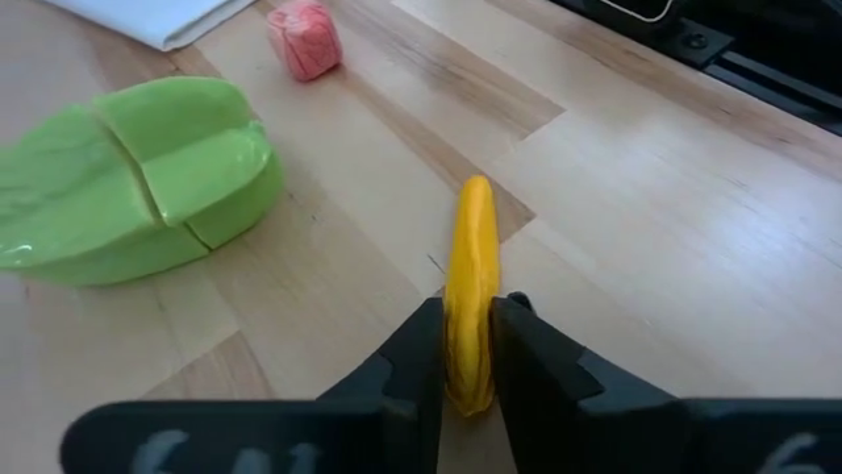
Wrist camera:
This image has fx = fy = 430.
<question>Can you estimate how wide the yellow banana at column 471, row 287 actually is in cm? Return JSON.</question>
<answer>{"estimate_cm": 1.2}</answer>
